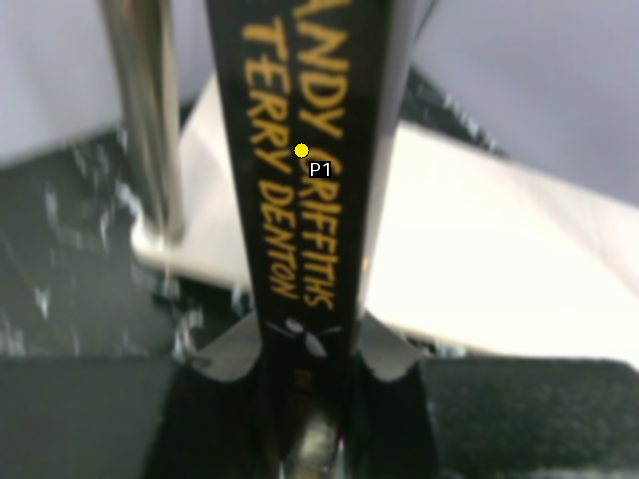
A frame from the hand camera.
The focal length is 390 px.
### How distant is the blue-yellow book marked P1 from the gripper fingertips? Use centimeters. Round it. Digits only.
11

